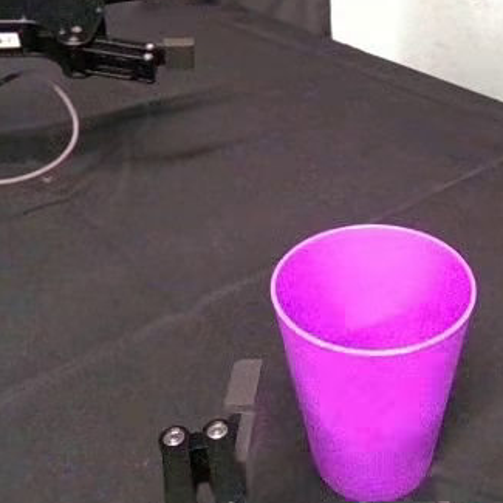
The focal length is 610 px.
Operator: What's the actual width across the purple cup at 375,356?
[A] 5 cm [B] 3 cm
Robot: A
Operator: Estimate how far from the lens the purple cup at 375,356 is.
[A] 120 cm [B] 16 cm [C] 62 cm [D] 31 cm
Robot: B
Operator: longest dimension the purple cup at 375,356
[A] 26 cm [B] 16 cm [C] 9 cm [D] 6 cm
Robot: C
